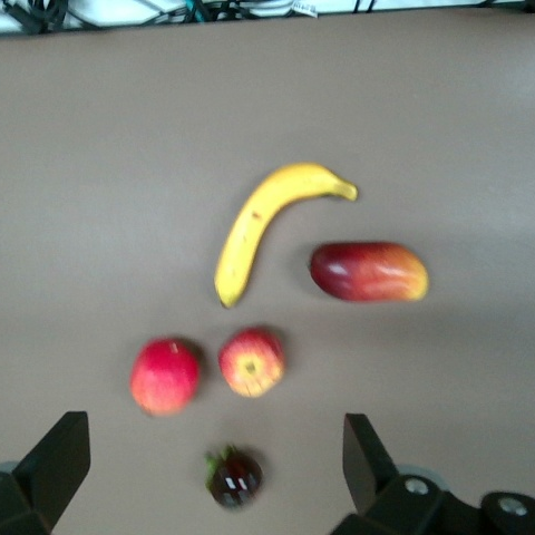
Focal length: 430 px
Query: Grasp planning: width of the apple?
Result: Approximately 6.7 cm
Query: depth from camera for the banana
Result: Approximately 45.6 cm
